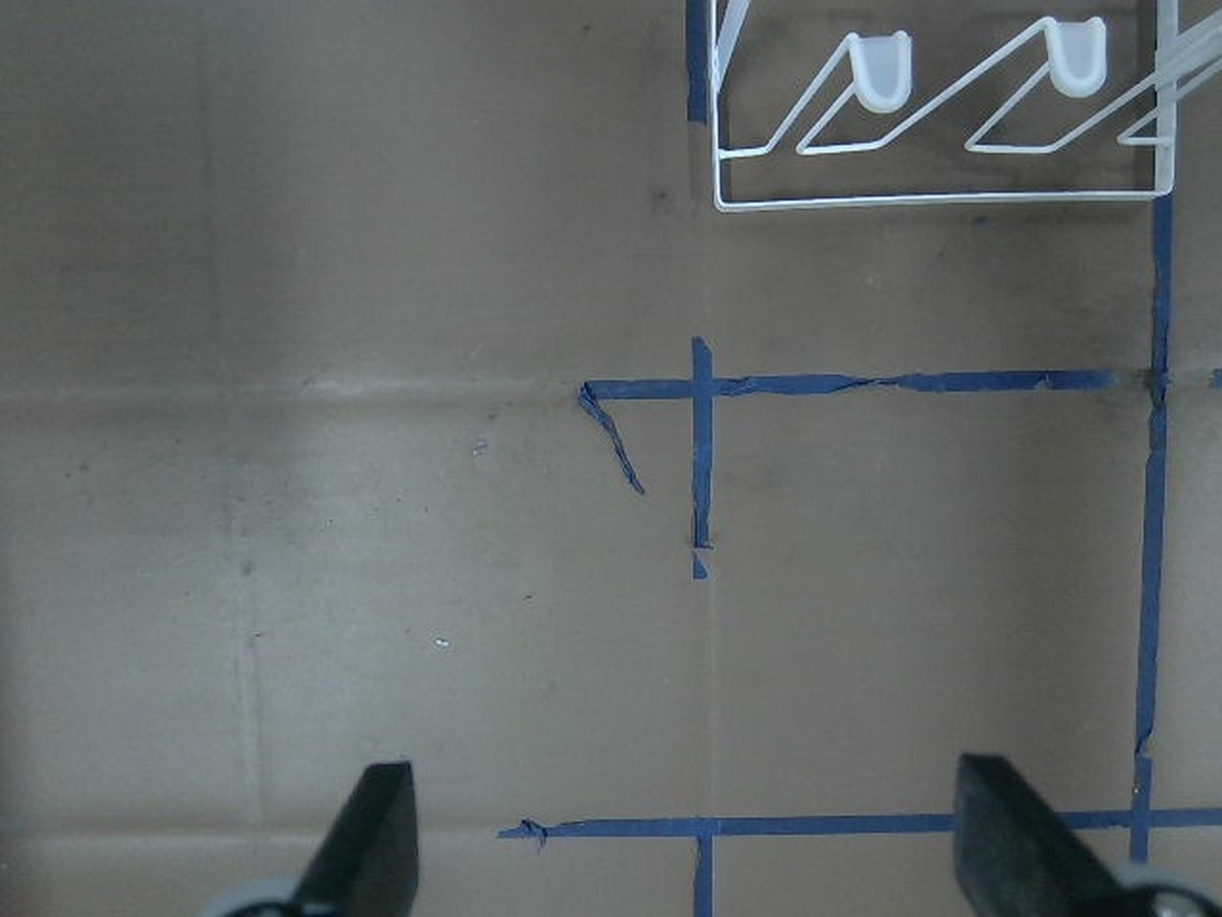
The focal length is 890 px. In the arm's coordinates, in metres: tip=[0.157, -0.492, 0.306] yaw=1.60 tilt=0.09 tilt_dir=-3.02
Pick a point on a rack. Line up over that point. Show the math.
Rack: at (938, 132)
Where the gripper would land: (645, 553)
Error right in the image ≈ 0.153 m
Error up in the image ≈ 0.213 m
Image right, in the arm's axes = (cos(yaw), sin(yaw)) = (cos(1.60), sin(1.60)) = (-0.029, 1.000)
Image up, in the arm's axes = (-sin(yaw), cos(yaw)) = (-1.000, -0.029)
Move = error right × image right + error up × image up = 0.153 × (-0.029, 1.000) + 0.213 × (-1.000, -0.029) = (-0.217, 0.147) m
New position = tip + move = (0.157, -0.492) + (-0.217, 0.147) = (-0.060, -0.345) m
Length of the move = √((-0.217)² + 0.147²) = 0.262 m
Lined up before the move (within 0.02 m)? 0.262 ≥ 0.02, so no
